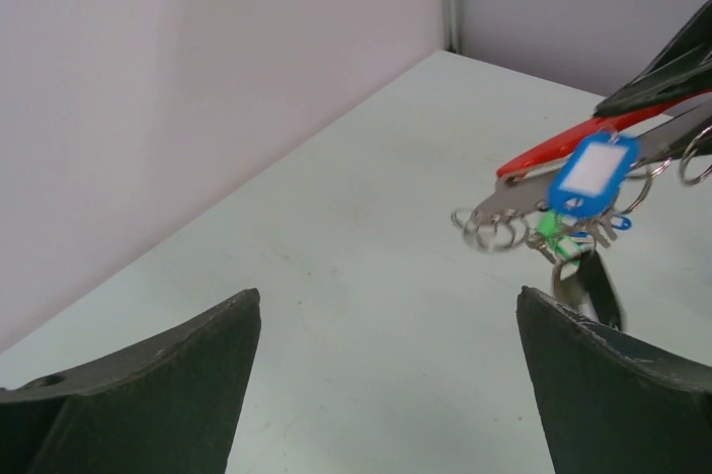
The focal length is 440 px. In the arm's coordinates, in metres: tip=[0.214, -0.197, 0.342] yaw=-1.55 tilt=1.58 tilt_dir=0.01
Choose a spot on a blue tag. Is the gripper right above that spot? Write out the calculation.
Blue tag: pixel (594, 172)
Going straight down, the gripper lands: below the picture
Gap right in the picture ≈ 0.082 m
Gap up in the picture ≈ 0.047 m
Picture right, in the arm's axes = (cos(yaw), sin(yaw)) = (cos(-1.55), sin(-1.55)) = (0.021, -1.000)
Picture up, in the arm's axes = (-sin(yaw), cos(yaw)) = (1.000, 0.021)
Move = gap right × picture right + gap up × picture up = 0.082 × (0.021, -1.000) + 0.047 × (1.000, 0.021) = (0.049, -0.081) m
Target = tip + move = (0.214, -0.197) + (0.049, -0.081) = (0.263, -0.278) m
Length of the move = √(0.049² + (-0.081)²) = 0.095 m
Lined up (within 0.02 m)? 0.095 ≥ 0.02, so no
